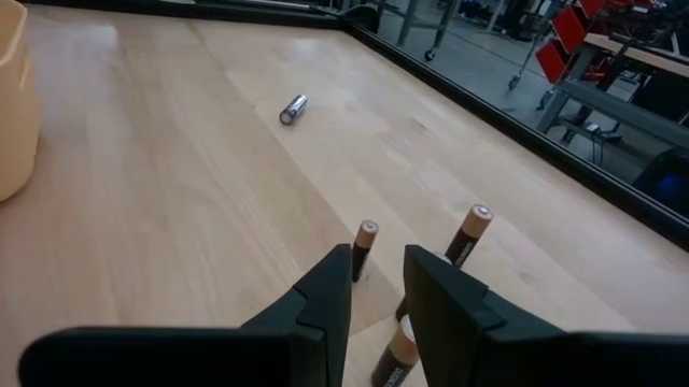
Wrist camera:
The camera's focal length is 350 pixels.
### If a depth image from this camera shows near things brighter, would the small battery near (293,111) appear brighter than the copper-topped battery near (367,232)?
no

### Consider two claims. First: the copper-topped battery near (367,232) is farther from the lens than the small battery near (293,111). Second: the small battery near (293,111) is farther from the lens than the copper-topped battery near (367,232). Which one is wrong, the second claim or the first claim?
the first claim

